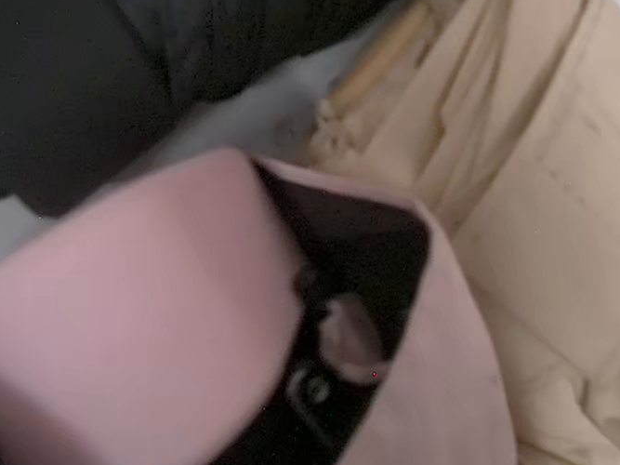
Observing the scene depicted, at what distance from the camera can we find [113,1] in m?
0.083

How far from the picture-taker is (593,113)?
3.54 inches

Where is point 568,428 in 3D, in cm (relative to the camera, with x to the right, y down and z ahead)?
(3.8, 2.7, 8.8)

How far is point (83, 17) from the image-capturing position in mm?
82

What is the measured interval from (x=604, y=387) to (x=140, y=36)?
0.080 m

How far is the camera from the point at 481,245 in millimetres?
86

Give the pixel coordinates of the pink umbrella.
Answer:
(168,349)

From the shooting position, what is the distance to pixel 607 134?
0.296ft

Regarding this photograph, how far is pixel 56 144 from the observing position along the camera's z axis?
3.29 inches

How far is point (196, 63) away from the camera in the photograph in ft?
0.286

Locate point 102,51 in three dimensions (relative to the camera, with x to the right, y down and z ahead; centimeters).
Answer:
(-2.6, -2.2, 8.3)

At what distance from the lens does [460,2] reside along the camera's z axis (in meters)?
0.094

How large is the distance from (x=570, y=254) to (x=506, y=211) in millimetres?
12
